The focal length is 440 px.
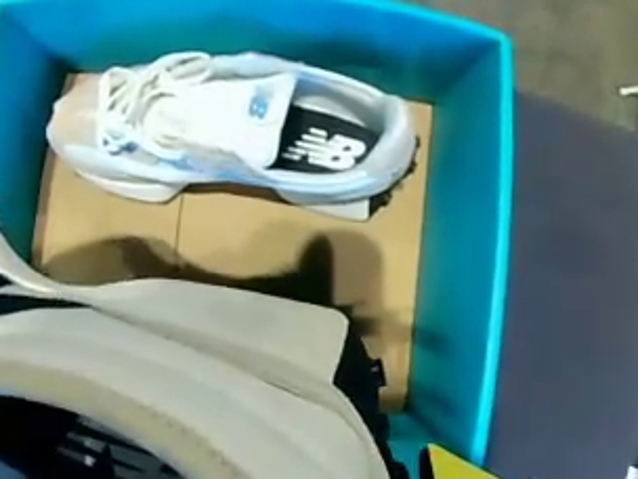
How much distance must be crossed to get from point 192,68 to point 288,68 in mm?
64

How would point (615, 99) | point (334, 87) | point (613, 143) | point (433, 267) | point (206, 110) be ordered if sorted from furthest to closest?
1. point (615, 99)
2. point (613, 143)
3. point (433, 267)
4. point (334, 87)
5. point (206, 110)

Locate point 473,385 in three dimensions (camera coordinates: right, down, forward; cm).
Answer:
(9.5, 9.0, 25.1)

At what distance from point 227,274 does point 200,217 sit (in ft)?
0.173

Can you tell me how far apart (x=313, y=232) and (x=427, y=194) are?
0.346 feet

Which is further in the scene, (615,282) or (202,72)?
(615,282)

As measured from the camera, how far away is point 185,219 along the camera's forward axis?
0.361 m

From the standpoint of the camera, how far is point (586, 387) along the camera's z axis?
0.395 m

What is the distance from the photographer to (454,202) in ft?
1.048

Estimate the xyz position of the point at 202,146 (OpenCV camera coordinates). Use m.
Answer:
(-0.072, -0.057, 0.259)

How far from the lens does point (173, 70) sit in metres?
0.270

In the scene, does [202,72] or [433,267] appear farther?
[433,267]

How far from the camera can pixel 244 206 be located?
0.367m

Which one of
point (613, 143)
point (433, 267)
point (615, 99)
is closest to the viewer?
point (433, 267)

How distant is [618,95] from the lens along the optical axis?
1326 millimetres

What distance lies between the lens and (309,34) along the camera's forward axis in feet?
0.962

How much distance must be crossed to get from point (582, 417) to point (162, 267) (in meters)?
0.452

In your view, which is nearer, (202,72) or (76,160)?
(202,72)

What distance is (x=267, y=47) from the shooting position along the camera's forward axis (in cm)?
31.5

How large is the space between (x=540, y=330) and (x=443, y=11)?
1217mm

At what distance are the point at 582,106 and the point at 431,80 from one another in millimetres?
1300

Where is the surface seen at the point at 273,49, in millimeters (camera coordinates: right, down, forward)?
(-38, -146, 317)

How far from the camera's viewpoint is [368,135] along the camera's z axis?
1.100ft
